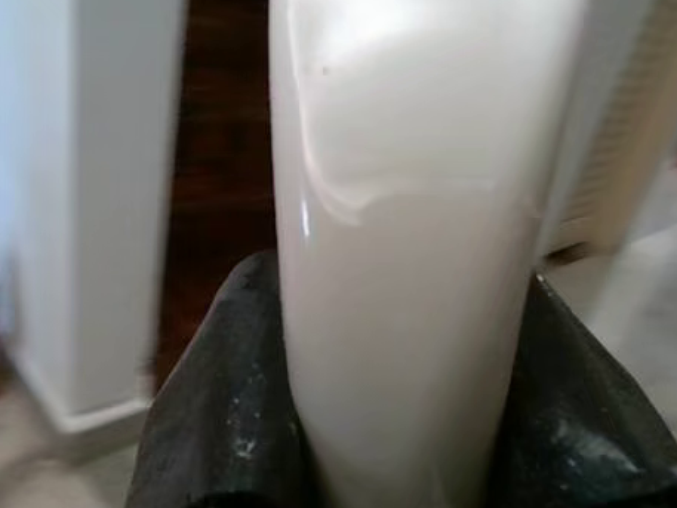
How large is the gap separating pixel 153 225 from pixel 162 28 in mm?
272

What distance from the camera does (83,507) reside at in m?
0.90

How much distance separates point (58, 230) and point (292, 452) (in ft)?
2.83

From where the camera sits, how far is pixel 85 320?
0.86 meters

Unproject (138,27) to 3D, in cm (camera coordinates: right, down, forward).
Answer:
(-25.9, -29.3, 77.1)

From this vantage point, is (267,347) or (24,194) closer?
(267,347)

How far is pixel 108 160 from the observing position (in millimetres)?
799

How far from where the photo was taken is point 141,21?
0.77 meters

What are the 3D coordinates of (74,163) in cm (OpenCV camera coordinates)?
(-34.7, -11.9, 77.2)

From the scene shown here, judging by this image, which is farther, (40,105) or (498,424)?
(40,105)

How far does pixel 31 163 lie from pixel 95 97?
0.17 metres

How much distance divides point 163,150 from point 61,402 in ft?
1.47

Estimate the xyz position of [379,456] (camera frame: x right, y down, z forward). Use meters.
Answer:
(0.004, 0.020, 0.057)

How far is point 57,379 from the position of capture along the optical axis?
3.041 ft

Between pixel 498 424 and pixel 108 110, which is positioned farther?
pixel 108 110

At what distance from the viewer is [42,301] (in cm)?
91.5

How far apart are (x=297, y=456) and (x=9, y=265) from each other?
1.11 m

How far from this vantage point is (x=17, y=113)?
85.8cm

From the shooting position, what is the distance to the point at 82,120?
2.499ft

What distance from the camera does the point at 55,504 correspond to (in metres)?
0.89

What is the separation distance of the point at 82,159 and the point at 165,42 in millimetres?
191
